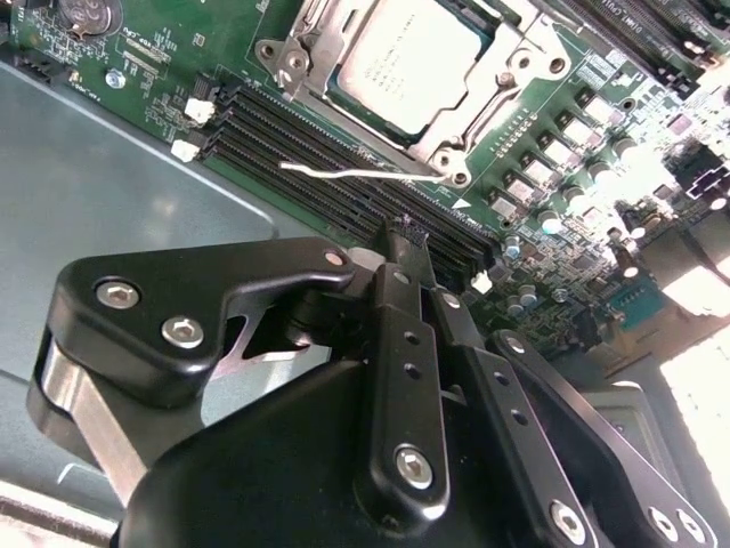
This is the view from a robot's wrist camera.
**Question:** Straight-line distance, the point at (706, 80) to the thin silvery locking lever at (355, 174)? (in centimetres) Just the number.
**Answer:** 13

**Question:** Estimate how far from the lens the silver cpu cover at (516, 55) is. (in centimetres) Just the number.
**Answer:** 16

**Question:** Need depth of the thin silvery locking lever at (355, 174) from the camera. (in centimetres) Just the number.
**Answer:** 20

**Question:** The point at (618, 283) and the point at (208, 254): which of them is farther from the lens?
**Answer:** point at (618, 283)

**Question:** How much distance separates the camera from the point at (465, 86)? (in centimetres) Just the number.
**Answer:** 17

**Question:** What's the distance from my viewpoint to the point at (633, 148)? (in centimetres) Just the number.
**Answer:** 17

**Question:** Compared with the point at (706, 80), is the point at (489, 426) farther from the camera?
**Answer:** no

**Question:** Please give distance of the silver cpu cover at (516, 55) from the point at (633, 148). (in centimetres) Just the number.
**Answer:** 6

